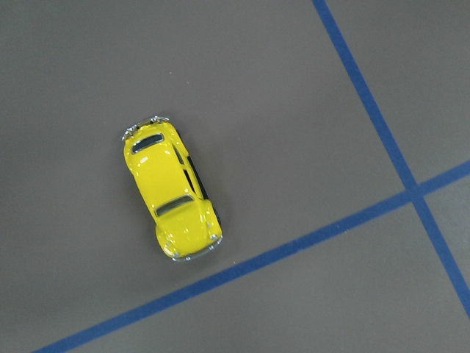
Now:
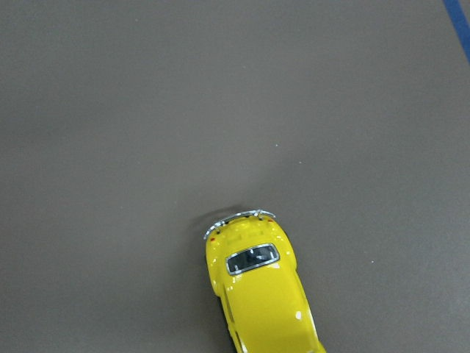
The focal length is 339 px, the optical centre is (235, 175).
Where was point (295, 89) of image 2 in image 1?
[167, 20]
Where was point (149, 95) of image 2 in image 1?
[66, 43]
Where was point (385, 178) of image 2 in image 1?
[236, 71]
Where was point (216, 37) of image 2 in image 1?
out of view
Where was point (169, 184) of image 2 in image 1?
[88, 100]
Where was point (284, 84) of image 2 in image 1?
[159, 18]
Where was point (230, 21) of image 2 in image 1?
out of view
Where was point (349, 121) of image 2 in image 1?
[207, 36]
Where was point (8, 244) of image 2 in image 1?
out of view
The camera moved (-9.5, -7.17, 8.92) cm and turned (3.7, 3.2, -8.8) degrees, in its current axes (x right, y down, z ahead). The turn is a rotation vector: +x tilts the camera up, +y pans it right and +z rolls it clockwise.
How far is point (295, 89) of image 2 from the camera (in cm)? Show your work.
Same point in image 1: (167, 20)
Lens distortion: small
With the camera's turn undone = (167, 20) rotated by (-3.7, -3.2, 8.8) degrees = (172, 34)
Parallax in x = 172 - 295 = -123 px
Pixels from centre = 172 - 235 = -63 px
Depth = (focal length * move right - pixels from centre * move ahead) / parallax = (339 * (-9.5) - (-63) * 8.92) / (-123) = (-3220.5 - (-561.96)) / (-123) = -2658.54 / (-123) = 21.6 cm
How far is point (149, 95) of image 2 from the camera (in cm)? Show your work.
Same point in image 1: (66, 43)
Lens distortion: small
With the camera's turn undone = (66, 43) rotated by (-3.7, -3.2, 8.8) degrees = (67, 39)
Parallax in x = 67 - 149 = -82 px
Pixels from centre = 67 - 235 = -168 px
Depth = (focal length * move right - pixels from centre * move ahead) / parallax = (339 * (-9.5) - (-168) * 8.92) / (-82) = (-3220.5 - (-1498.56)) / (-82) = -1721.94 / (-82) = 21.0 cm
